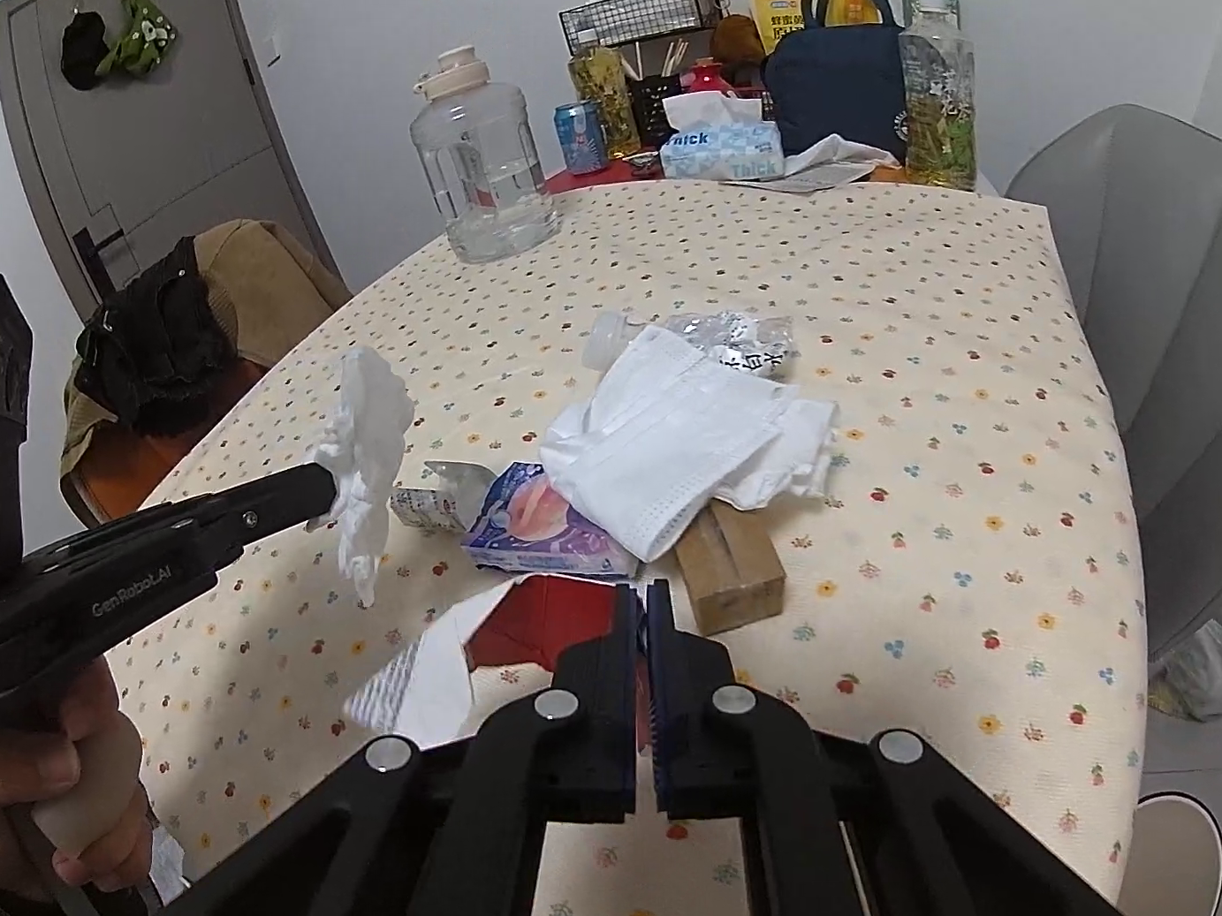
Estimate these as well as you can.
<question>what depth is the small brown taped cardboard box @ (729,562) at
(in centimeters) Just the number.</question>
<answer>17.6</answer>
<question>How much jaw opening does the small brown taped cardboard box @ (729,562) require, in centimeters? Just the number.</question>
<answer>3.2</answer>
